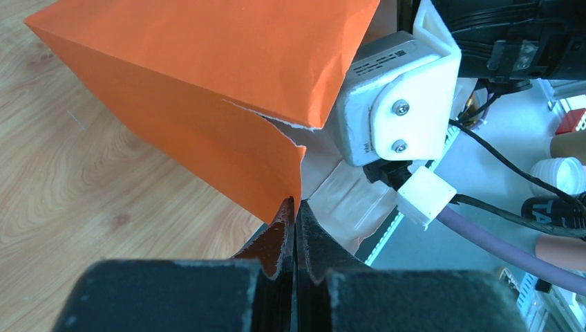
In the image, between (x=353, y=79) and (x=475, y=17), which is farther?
(x=475, y=17)

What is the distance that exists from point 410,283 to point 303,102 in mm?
71

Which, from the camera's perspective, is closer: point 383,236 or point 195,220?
point 195,220

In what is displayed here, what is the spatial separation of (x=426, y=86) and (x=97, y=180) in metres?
0.305

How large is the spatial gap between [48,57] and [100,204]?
0.146 meters

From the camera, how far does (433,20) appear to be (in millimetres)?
127

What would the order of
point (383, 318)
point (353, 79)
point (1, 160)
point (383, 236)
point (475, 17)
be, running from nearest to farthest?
point (383, 318), point (353, 79), point (475, 17), point (1, 160), point (383, 236)

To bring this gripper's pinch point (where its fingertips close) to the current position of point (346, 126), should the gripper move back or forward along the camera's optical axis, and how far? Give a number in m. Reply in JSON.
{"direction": "back", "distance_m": 0.037}

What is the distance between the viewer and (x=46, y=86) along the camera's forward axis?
0.275m

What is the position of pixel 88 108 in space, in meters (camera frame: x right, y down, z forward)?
(-0.205, -0.058, 0.289)

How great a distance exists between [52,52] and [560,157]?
900mm

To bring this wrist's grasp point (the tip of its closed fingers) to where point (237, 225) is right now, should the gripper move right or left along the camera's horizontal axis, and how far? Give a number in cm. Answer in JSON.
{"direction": "left", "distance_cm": 7.0}

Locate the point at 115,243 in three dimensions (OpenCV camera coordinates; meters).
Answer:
(-0.181, 0.074, 0.293)

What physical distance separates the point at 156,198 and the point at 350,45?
281 millimetres

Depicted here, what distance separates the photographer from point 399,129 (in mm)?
115

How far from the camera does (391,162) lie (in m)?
0.135

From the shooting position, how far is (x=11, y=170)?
261 millimetres

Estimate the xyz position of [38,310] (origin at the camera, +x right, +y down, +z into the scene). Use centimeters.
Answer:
(-23.2, 12.6, 26.4)

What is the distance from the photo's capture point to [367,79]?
0.108 meters

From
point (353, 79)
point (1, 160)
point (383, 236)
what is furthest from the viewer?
point (383, 236)

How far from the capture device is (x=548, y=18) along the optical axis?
0.433 feet

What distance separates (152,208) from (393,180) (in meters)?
0.264

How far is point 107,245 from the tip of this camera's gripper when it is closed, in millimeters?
239

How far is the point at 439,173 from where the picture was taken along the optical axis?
0.506 metres

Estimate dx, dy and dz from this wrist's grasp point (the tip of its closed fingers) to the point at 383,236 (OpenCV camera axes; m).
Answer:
(0.127, 0.084, 0.294)

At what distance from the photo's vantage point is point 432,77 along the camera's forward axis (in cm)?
10.7

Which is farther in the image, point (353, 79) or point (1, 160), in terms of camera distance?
point (1, 160)
